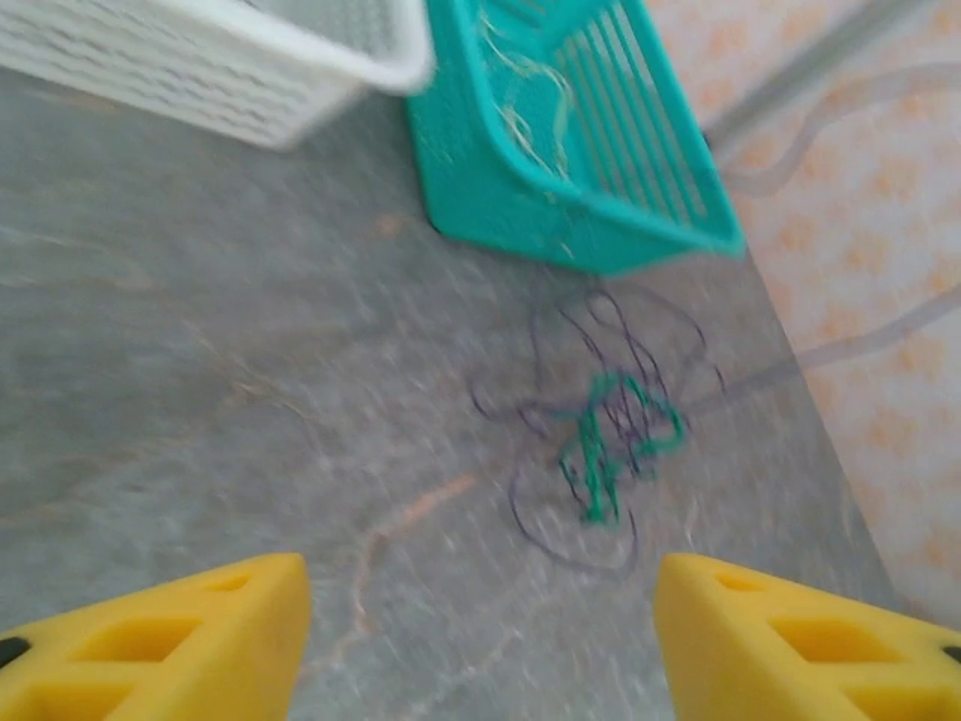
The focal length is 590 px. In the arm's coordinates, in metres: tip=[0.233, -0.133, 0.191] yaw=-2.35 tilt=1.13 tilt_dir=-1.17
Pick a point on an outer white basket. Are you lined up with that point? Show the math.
Outer white basket: pixel (234, 68)
Where the gripper would land if lowered straight down: (180, 653)
Error right in the picture ≈ -0.050 m, after correcting for the viewing angle (in raw pixels, the point is right of the landing spot)
Error up in the picture ≈ 0.228 m
Picture right, in the arm's axes = (cos(yaw), sin(yaw)) = (cos(-2.35), sin(-2.35)) = (-0.703, -0.711)
Picture up, in the arm's axes = (-sin(yaw), cos(yaw)) = (0.711, -0.703)
Move = error right · picture right + error up · picture up = -0.050 · (-0.703, -0.711) + 0.228 · (0.711, -0.703) = (0.197, -0.125) m
Goal = tip + move = (0.233, -0.133) + (0.197, -0.125) = (0.430, -0.258) m
Distance to move = √(0.197² + (-0.125)²) = 0.233 m
Lined up (within 0.02 m)? 0.233 ≥ 0.02, so no
